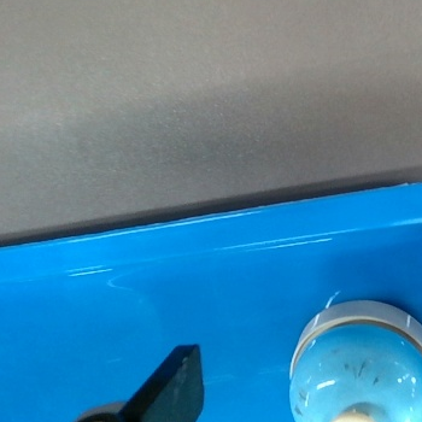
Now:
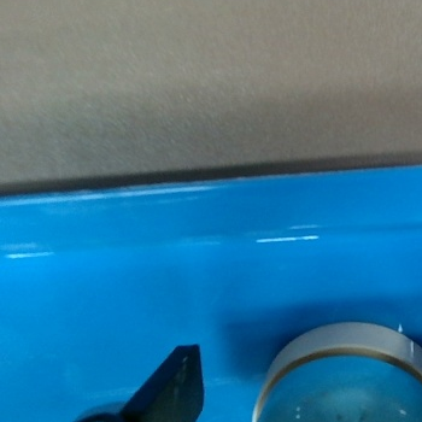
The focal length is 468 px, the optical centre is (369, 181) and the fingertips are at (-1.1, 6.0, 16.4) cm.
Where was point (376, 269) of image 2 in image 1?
[367, 260]
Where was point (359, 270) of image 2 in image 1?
[355, 262]
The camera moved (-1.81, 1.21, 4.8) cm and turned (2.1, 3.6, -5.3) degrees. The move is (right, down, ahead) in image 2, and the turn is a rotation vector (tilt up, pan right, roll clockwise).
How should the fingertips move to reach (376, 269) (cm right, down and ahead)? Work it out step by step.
In image 1: (367, 260)
Lens distortion: small
With the camera's turn undone = (367, 260) rotated by (-2.1, -3.6, 5.3) degrees = (329, 276)
Parallax in x = 329 - 376 = -47 px
Pixels from centre = 329 - 369 = -40 px
Depth = (focal length * move right - pixels from centre * move ahead) / parallax = (468 * (-1.81) - (-40) * 4.8) / (-47) = (-847.08 - (-192)) / (-47) = -655.08 / (-47) = 13.9 cm
Right of the camera = (x - centre x) * depth / focal length = (376 - 369) * 13.9 / 468 = 0.2 cm
Down from the camera = (y - centre y) * depth / focal length = (269 - 181) * 13.9 / 468 = 2.6 cm
From the fingertips = (right, down, depth) - fingertips = (0.2, 2.6, 13.9) - (-1.1, 6.0, 16.4) = (1.3, -3.4, -2.5) cm
Would closing now pinch that exact spot? no
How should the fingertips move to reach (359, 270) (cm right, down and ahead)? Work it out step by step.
In image 1: (355, 262)
Lens distortion: small
With the camera's turn undone = (355, 262) rotated by (-2.1, -3.6, 5.3) degrees = (317, 277)
Parallax in x = 317 - 359 = -42 px
Pixels from centre = 317 - 369 = -52 px
Depth = (focal length * move right - pixels from centre * move ahead) / parallax = (468 * (-1.81) - (-52) * 4.8) / (-42) = (-847.08 - (-249.6)) / (-42) = -597.48 / (-42) = 14.2 cm
Right of the camera = (x - centre x) * depth / focal length = (359 - 369) * 14.2 / 468 = -0.3 cm
Down from the camera = (y - centre y) * depth / focal length = (270 - 181) * 14.2 / 468 = 2.7 cm
From the fingertips = (right, down, depth) - fingertips = (-0.3, 2.7, 14.2) - (-1.1, 6.0, 16.4) = (0.8, -3.3, -2.2) cm
Would closing now pinch that exact spot? no
